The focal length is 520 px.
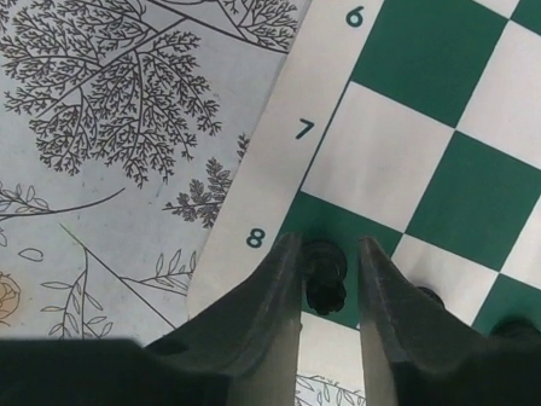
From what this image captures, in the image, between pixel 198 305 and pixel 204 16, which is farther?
pixel 198 305

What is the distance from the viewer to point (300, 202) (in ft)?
0.536

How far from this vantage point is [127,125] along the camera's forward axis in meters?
0.160

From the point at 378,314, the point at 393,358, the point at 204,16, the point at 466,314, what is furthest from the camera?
the point at 466,314

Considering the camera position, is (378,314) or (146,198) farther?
(146,198)

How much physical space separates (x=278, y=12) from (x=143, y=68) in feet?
0.140

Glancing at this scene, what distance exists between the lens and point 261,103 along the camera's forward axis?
0.516ft

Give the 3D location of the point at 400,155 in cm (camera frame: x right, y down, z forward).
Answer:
(4.1, -1.5, 15.9)

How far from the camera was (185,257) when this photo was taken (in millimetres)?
170

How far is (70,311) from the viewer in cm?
17.5

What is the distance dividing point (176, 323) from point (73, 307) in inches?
1.28

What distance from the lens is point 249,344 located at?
7.7 cm

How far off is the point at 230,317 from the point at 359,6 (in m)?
0.102

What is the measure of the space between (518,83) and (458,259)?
0.060m

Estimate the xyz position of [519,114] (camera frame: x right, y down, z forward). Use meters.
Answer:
(0.079, -0.028, 0.155)

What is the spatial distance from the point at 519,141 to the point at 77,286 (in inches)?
5.82

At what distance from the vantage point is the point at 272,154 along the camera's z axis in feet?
0.524

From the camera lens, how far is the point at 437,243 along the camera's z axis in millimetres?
166

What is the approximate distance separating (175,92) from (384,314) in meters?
0.099

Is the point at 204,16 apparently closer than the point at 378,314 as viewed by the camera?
No

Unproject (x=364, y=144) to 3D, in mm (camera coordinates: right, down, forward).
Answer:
(29, -18, 158)

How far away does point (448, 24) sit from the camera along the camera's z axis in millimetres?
148

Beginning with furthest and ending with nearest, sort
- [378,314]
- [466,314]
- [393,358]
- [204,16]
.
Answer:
[466,314] → [204,16] → [378,314] → [393,358]
